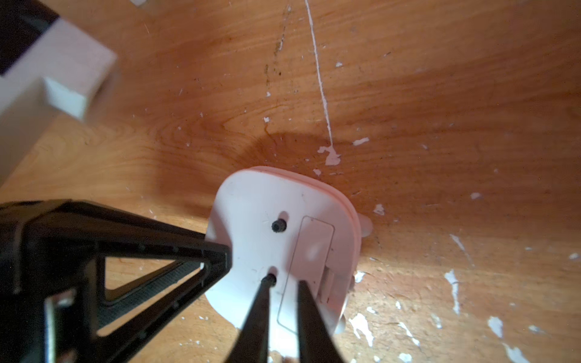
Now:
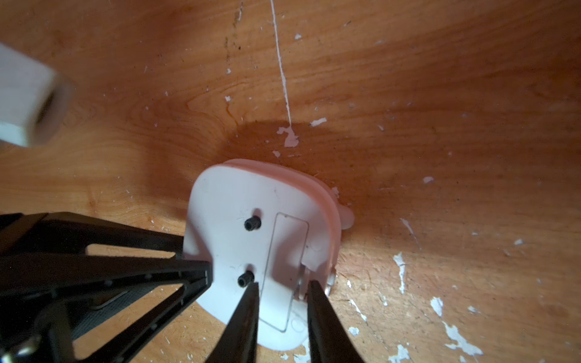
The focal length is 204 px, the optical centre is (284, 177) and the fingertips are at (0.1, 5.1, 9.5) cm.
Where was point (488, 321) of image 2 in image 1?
[552, 340]
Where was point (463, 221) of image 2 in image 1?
[515, 236]
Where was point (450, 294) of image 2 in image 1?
[508, 312]
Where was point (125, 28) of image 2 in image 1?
[162, 55]
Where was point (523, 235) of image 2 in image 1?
[577, 249]
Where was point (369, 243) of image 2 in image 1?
[417, 260]
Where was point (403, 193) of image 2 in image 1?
[451, 209]
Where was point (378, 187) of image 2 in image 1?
[424, 203]
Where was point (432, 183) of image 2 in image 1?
[480, 199]
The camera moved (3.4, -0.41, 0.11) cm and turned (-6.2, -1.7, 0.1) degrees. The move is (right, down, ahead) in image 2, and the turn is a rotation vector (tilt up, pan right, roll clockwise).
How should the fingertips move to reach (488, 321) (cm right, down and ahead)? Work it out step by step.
Match in image 1: (552, 340)
Lens distortion: small
With the camera's turn undone = (552, 340) rotated by (6.2, 1.7, -0.1) degrees = (548, 311)
Disparity in x = 548 − 488 = 60 px
Pixels from centre = 548 − 284 = 264 px
Depth = (focal length × move right − pixels from centre × move ahead) / disparity = (204 × 3.4 − 264 × 0.11) / 60 = (693.6 − 29.04) / 60 = 664.56 / 60 = 11.1 cm
Right of the camera ≈ 11.1 cm
Down from the camera ≈ 7.3 cm
From the fingertips = (right, down, depth) − fingertips = (11.1, 7.3, 11.1) − (0.1, 5.1, 9.5) = (11.0, 2.2, 1.6) cm
Is that point where the fingertips would close? no
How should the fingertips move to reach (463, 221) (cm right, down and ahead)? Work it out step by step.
Match in image 1: (515, 236)
Lens distortion: small
With the camera's turn undone = (515, 236) rotated by (6.2, 1.7, -0.1) degrees = (523, 214)
Disparity in x = 523 − 463 = 60 px
Pixels from centre = 523 − 284 = 239 px
Depth = (focal length × move right − pixels from centre × move ahead) / disparity = (204 × 3.4 − 239 × 0.11) / 60 = (693.6 − 26.29) / 60 = 667.31 / 60 = 11.1 cm
Right of the camera ≈ 9.7 cm
Down from the camera ≈ 2.2 cm
From the fingertips = (right, down, depth) − fingertips = (9.7, 2.2, 11.1) − (0.1, 5.1, 9.5) = (9.6, -2.9, 1.6) cm
Is that point where the fingertips would close? no
